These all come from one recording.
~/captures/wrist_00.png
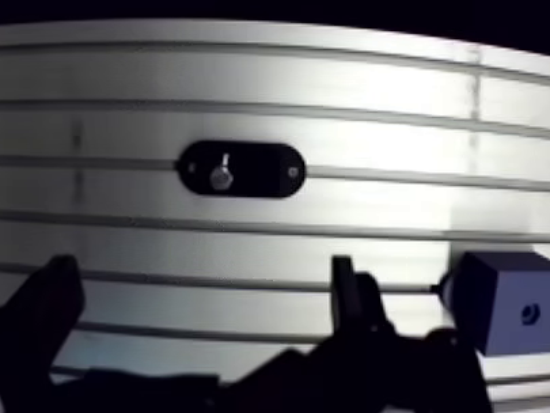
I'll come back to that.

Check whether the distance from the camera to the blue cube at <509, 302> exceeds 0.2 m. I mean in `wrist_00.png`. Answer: yes
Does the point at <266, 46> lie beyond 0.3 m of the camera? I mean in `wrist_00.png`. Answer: yes
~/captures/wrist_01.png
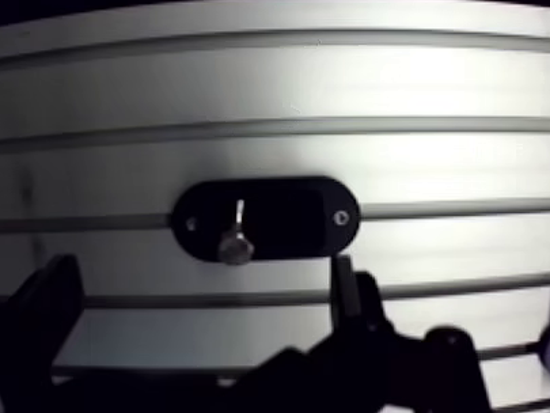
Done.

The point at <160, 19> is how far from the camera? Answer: about 0.272 m
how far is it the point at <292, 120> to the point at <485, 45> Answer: about 0.124 m
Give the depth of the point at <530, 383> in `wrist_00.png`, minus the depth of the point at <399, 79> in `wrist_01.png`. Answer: 0.196 m
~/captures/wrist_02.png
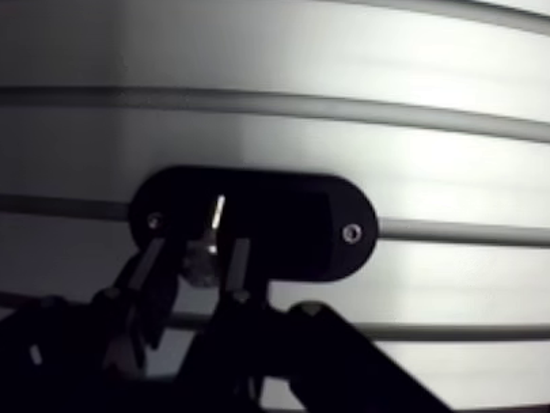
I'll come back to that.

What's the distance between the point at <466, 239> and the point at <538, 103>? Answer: about 0.071 m
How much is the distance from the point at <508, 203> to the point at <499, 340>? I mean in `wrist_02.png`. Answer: about 0.071 m
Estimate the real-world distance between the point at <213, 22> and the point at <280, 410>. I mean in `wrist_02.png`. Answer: about 0.186 m
